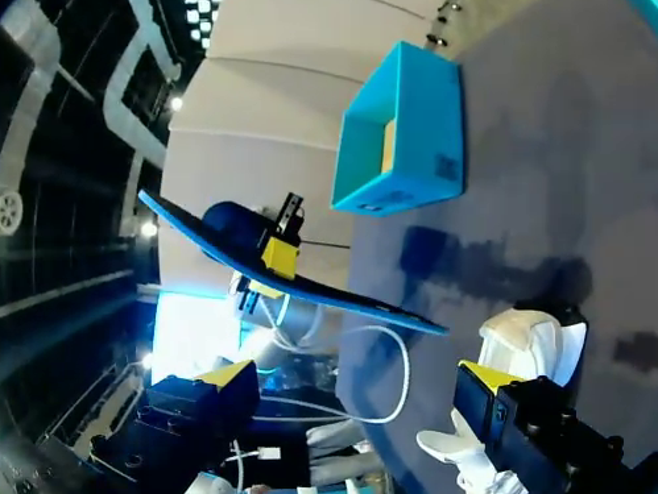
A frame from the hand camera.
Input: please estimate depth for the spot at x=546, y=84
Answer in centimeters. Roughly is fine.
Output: 25cm
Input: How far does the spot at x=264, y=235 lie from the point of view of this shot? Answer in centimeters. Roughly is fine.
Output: 29cm
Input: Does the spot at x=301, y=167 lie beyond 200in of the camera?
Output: no
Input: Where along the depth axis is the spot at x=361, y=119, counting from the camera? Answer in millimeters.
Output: 773mm
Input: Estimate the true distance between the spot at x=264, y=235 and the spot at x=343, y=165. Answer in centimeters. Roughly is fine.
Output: 53cm
